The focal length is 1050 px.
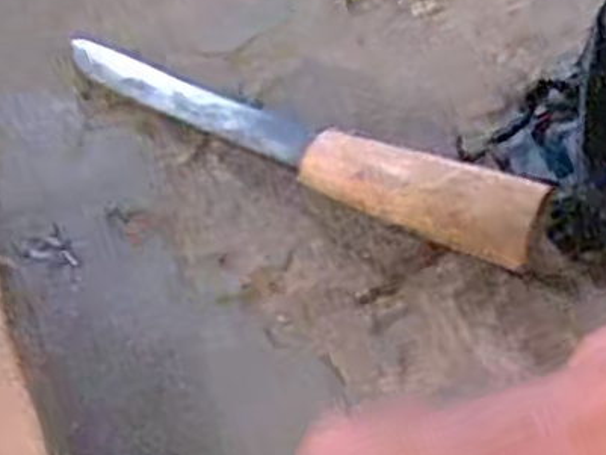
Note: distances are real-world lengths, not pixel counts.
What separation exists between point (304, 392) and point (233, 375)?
3.3cm

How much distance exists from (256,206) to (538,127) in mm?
156

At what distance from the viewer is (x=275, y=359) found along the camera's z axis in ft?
1.601

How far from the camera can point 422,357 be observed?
49.0 centimetres

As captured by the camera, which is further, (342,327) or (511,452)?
(342,327)

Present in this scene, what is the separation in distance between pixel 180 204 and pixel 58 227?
0.062 meters

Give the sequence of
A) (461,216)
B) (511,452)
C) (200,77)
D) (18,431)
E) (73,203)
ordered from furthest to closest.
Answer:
(200,77) → (73,203) → (461,216) → (18,431) → (511,452)

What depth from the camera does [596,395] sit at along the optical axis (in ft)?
0.844

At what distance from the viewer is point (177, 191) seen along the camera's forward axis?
1.850ft

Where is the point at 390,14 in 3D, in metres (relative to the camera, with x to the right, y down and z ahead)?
(0.058, -0.140, 0.693)

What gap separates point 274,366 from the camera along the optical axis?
0.483 meters

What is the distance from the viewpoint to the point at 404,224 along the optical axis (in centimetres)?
51.7

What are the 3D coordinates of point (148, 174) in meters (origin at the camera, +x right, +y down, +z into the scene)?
(-0.081, -0.028, 0.569)

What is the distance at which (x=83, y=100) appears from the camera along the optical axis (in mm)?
623

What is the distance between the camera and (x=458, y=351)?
19.34 inches

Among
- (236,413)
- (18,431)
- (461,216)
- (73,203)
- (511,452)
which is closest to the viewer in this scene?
(511,452)

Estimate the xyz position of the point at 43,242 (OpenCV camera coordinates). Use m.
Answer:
(-0.129, 0.008, 0.539)

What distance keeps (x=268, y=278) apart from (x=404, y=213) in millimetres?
74

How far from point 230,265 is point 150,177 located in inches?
2.94

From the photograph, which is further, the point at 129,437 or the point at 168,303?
the point at 168,303

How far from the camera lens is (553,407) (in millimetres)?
258

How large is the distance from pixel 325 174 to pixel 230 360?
0.114 metres
